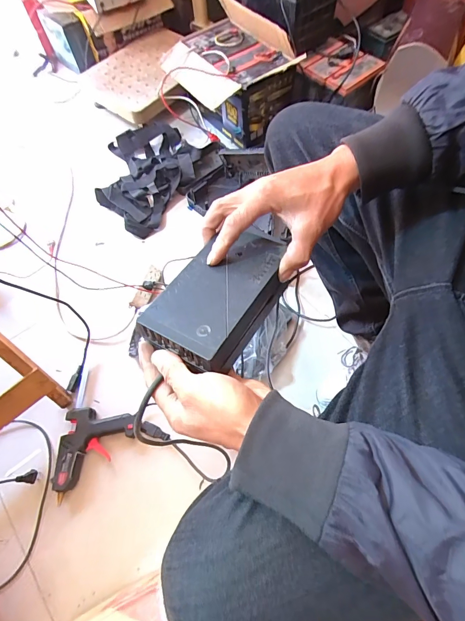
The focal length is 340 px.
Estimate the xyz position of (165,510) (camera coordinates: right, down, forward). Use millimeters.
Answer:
(-135, 399, 684)

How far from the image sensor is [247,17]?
94.3 cm

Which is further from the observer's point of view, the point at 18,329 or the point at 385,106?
the point at 385,106

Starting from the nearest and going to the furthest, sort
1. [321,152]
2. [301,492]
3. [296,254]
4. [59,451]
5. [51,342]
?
[301,492], [296,254], [321,152], [59,451], [51,342]

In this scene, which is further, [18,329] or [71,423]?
[18,329]

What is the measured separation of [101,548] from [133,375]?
33.4 centimetres

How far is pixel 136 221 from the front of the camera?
3.071 ft

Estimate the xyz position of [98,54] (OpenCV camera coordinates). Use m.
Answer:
(-0.444, -0.847, 1.132)

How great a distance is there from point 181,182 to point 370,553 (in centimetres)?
95.7

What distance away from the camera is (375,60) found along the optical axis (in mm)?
1001

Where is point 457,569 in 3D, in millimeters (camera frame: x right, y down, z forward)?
(131, 151, 199)

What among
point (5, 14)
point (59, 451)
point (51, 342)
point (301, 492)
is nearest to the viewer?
point (301, 492)

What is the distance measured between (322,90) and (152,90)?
51.6 centimetres

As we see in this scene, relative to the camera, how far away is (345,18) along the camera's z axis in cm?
105.4

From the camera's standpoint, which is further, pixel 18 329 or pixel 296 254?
pixel 18 329

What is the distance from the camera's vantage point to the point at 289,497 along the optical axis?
0.246 metres

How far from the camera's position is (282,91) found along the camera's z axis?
3.220 feet

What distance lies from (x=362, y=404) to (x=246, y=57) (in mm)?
1021

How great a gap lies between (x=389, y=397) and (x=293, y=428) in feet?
0.401

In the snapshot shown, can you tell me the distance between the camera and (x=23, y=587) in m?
0.625

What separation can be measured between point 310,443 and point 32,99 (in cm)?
156.4

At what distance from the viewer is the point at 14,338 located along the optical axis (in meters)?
0.834

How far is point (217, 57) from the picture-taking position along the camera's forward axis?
962 millimetres
